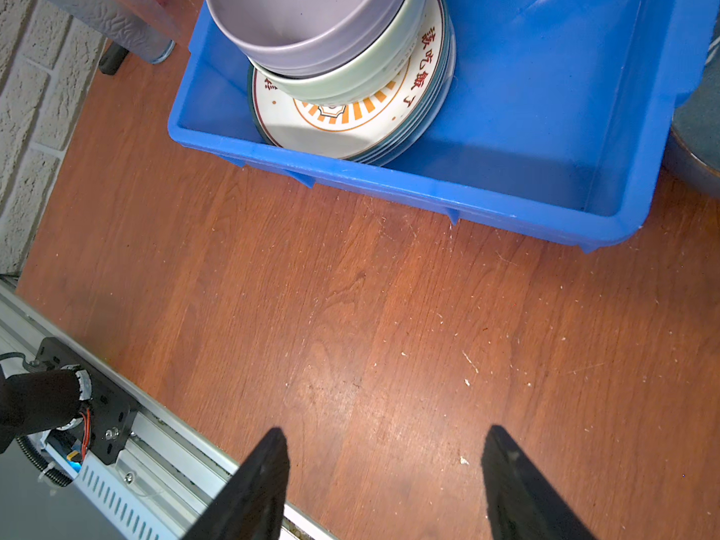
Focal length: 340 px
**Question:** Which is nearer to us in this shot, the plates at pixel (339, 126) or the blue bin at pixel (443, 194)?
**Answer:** The blue bin.

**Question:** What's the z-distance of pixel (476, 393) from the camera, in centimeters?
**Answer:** 27.2 cm.

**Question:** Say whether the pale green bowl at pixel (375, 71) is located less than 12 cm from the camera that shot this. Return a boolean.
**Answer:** False

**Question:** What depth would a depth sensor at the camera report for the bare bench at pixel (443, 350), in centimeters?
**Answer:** 28.6 cm.

